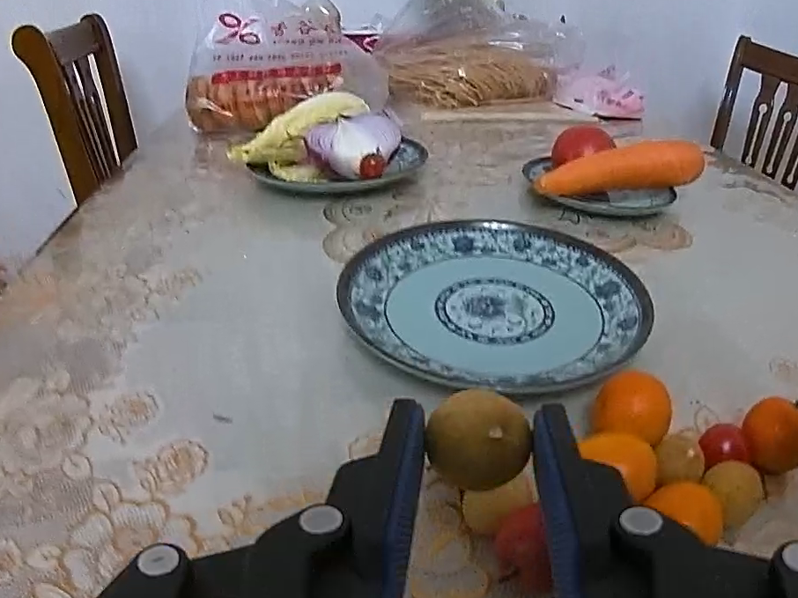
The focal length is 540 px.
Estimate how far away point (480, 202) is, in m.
0.463
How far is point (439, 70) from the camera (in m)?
0.753
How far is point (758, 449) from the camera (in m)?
0.198
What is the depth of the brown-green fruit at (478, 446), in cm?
11.8
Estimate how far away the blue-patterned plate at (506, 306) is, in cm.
29.2
